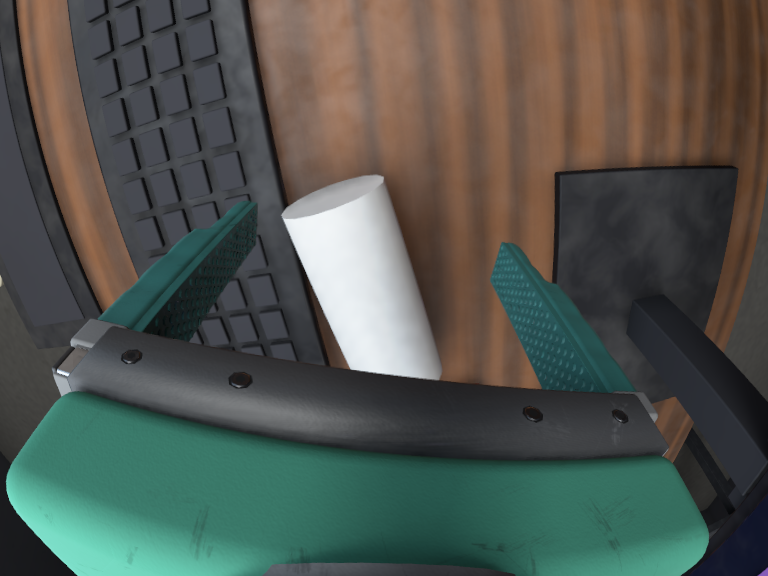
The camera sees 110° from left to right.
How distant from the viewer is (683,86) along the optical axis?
0.996 ft

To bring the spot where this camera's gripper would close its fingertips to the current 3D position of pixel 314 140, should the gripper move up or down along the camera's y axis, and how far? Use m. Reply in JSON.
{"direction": "up", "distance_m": 0.109}

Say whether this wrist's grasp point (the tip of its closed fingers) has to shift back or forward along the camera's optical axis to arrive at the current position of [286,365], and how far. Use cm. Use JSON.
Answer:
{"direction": "back", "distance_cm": 13.0}

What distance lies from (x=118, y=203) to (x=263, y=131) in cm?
17.5

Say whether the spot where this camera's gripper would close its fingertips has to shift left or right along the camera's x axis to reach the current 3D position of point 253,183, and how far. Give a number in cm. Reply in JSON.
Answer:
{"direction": "left", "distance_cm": 11.5}

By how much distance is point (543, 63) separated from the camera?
0.305m

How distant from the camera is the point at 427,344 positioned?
366mm

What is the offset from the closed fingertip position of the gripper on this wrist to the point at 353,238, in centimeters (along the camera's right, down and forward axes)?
(-2.0, -1.2, 8.6)

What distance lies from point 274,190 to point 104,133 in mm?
191

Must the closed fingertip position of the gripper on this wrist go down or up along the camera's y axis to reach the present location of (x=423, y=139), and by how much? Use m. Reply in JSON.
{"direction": "up", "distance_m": 0.109}

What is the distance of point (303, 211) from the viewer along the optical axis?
303mm

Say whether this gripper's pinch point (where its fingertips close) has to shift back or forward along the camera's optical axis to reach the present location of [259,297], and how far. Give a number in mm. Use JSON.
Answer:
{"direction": "forward", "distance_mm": 179}

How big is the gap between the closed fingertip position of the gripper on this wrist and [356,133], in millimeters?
175

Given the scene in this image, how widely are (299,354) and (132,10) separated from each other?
0.392m

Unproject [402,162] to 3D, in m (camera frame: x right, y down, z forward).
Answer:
(0.017, -0.114, 0.352)

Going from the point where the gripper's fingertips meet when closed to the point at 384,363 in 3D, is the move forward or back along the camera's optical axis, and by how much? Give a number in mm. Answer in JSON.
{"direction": "forward", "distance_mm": 141}

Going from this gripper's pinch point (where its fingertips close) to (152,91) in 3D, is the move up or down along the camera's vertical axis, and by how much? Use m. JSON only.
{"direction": "up", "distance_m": 0.152}

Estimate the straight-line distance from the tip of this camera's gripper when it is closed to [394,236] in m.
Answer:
0.112

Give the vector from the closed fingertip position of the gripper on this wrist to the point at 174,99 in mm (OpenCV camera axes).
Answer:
(-180, -141, 83)

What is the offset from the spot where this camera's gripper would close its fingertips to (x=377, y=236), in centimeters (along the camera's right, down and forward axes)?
(-0.2, -1.5, 9.5)
